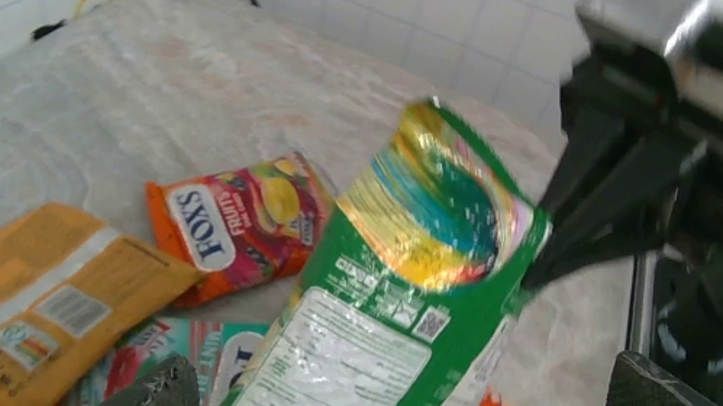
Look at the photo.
Operator: Seen from the camera, would moving leftward make the gripper's sideways miss of the red-yellow packet near 247,224 worse?
Robot: No.
Operator: Which side of the image centre has room free of the bag near 38,302, left or right?
Robot: Right.
Operator: Sideways bump of the red-yellow packet near 247,224 with the gripper: leading edge is right or left, camera view?
Robot: Left.
Operator: Were the bag near 38,302 exchanged with an item placed at the very middle of the picture, in which direction, left or right, would the item be carried?
Robot: Left.
